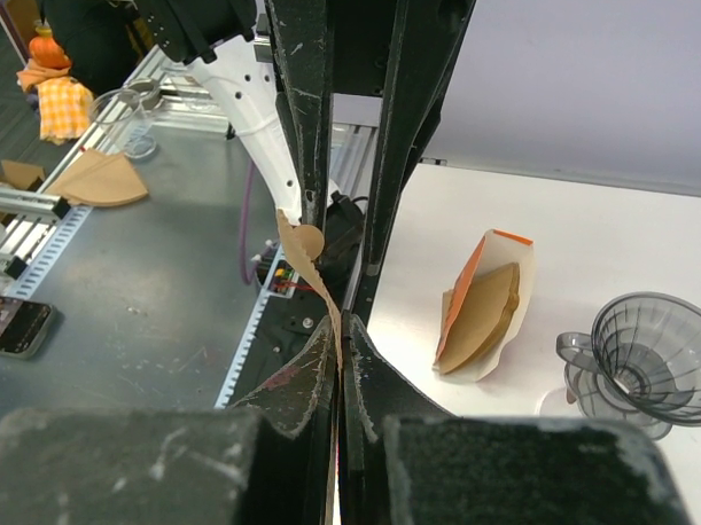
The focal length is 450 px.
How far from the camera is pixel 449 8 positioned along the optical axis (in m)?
0.120

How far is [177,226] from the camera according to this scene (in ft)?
2.346

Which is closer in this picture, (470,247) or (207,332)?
(207,332)

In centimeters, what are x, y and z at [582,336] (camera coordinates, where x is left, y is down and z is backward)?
(-18.5, 5.9, -35.4)

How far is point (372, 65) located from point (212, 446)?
15.7 cm

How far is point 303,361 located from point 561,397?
1.675 feet

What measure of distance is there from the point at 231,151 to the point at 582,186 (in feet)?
1.930

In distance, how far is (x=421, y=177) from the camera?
2.402 ft

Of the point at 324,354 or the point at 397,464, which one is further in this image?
the point at 324,354

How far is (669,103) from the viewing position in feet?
2.074

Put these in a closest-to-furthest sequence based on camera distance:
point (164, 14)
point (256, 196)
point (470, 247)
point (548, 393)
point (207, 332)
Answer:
point (164, 14)
point (548, 393)
point (207, 332)
point (470, 247)
point (256, 196)

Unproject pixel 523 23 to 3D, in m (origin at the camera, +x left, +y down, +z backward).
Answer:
(-0.233, -0.322, -0.598)

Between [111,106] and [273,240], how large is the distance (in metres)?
0.487

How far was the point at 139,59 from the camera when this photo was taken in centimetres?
131.6

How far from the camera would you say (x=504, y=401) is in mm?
525

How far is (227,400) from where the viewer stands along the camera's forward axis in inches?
21.73

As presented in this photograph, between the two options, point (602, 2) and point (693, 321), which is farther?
point (602, 2)

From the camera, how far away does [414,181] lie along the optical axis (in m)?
0.729

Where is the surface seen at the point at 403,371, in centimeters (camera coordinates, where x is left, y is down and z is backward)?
(-6.6, 13.6, -55.7)

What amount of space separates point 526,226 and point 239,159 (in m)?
0.488

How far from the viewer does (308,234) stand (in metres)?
0.144

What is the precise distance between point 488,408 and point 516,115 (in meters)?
0.459

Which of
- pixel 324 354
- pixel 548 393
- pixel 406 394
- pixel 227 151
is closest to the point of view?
pixel 406 394
